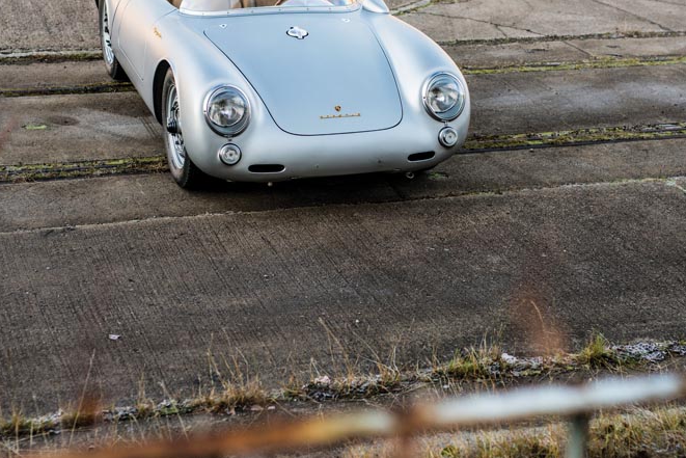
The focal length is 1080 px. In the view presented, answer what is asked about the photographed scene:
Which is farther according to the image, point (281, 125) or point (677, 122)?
point (677, 122)

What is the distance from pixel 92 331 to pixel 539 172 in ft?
10.8

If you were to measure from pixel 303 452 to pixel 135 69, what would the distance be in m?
4.15

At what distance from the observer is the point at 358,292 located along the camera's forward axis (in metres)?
5.25

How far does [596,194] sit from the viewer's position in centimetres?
653

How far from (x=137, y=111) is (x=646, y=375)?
479cm

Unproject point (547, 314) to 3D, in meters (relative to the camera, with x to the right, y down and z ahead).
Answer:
(0.96, 0.40, 5.04)

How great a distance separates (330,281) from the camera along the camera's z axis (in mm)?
5355

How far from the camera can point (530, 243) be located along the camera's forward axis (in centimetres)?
585

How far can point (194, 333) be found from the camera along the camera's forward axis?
15.7 feet

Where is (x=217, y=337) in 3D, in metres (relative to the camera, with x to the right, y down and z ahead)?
(-0.55, 0.48, 4.78)

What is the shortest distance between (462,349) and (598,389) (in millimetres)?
3304

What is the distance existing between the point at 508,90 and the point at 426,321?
4.16m

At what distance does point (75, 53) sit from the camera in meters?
9.66

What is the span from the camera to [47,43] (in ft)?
32.9

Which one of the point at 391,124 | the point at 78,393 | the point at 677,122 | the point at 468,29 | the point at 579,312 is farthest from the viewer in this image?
the point at 468,29

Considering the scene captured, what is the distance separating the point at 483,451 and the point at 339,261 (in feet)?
6.59

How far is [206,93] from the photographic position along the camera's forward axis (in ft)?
19.5

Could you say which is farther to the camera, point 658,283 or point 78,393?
point 658,283

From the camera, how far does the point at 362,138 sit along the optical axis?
5.98 metres

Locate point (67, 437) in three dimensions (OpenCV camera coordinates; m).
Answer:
(-1.01, 0.77, 3.98)

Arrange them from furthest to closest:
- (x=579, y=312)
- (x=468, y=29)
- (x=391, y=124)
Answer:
1. (x=468, y=29)
2. (x=391, y=124)
3. (x=579, y=312)
